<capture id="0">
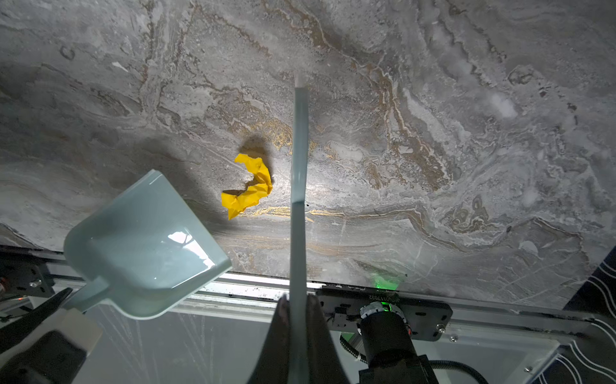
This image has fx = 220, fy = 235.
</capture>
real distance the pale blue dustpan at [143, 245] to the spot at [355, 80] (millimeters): 275
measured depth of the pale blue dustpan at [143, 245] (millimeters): 236
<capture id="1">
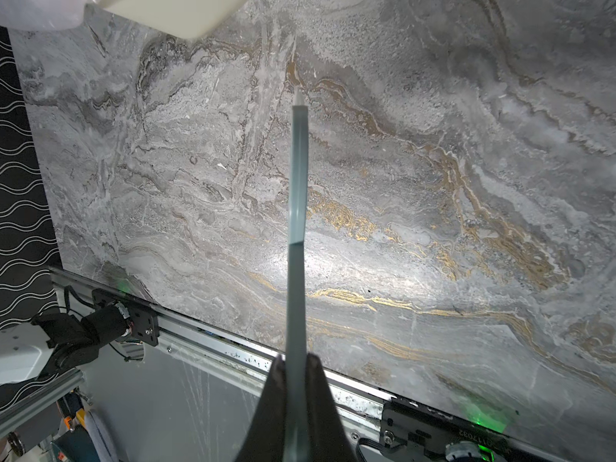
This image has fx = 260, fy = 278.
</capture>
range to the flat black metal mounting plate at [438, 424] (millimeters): 297
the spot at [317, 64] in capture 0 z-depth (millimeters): 206
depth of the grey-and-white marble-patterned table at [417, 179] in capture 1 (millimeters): 251
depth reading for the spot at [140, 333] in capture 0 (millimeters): 375
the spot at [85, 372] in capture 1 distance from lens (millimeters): 663
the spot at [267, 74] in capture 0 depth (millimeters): 211
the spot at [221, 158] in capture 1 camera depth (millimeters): 335
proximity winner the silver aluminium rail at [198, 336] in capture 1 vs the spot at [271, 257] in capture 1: spot at [271, 257] in capture 1
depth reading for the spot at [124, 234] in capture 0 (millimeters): 226
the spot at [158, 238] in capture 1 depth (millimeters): 425
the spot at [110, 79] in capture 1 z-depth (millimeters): 385
